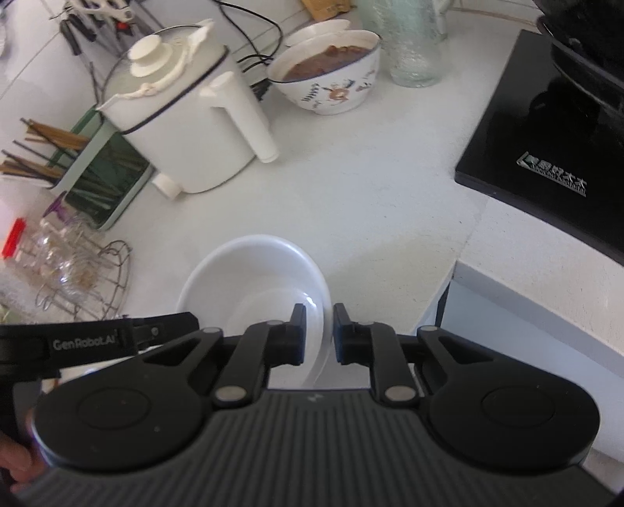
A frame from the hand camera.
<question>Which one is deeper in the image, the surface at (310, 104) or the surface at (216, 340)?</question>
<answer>surface at (310, 104)</answer>
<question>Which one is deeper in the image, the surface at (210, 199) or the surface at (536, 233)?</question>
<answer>surface at (210, 199)</answer>
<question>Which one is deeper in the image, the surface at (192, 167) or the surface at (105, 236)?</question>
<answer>surface at (105, 236)</answer>
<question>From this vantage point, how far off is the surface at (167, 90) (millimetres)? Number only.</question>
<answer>233</answer>
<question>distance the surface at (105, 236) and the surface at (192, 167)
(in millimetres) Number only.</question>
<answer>268</answer>
